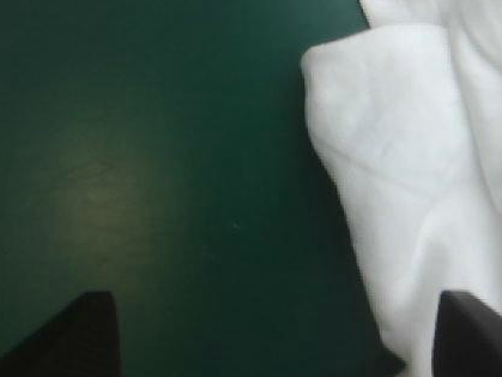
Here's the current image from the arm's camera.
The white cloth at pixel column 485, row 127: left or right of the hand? Right
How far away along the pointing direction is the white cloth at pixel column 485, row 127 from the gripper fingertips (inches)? 2.0 inches
